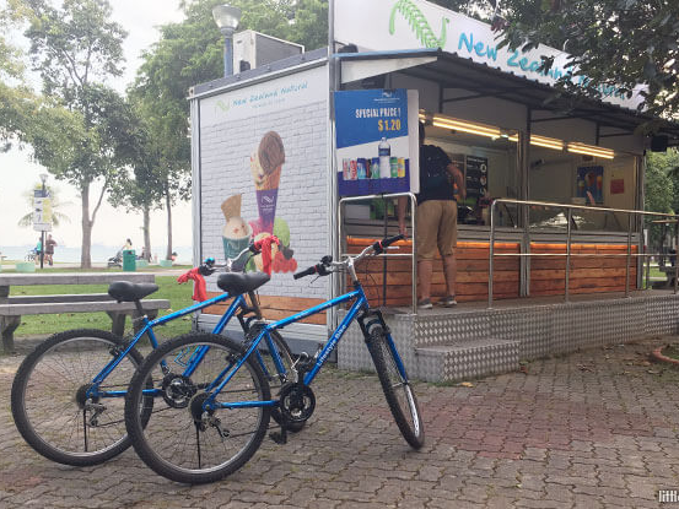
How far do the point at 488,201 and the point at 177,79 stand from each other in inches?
798

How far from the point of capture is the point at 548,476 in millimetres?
3545

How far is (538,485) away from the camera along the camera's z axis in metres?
3.42

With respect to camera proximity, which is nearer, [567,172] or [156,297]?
[567,172]

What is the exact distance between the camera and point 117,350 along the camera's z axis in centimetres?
373

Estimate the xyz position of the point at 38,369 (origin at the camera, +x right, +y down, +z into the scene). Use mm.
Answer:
(-1591, 611, 3616)

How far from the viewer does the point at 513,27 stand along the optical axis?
7042 millimetres

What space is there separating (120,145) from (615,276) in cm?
2873

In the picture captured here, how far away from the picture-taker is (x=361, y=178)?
6750 millimetres

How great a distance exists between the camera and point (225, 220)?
842 cm

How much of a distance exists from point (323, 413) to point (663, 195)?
32056 mm

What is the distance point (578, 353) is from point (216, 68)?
21003mm

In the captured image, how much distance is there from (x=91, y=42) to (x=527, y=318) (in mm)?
34914

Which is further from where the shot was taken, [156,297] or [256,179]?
[156,297]

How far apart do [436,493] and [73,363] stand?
6.73 ft

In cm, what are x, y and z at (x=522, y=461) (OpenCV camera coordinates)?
(105, 119, 380)

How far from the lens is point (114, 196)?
3805 centimetres

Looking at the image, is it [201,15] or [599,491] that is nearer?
[599,491]

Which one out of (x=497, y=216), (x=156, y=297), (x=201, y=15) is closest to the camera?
(x=497, y=216)

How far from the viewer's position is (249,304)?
397 centimetres

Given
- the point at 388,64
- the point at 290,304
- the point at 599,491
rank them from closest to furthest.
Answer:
1. the point at 599,491
2. the point at 388,64
3. the point at 290,304

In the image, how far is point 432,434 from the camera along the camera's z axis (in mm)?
4381

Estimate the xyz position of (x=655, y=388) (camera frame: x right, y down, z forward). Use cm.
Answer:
(277, 118, 577)
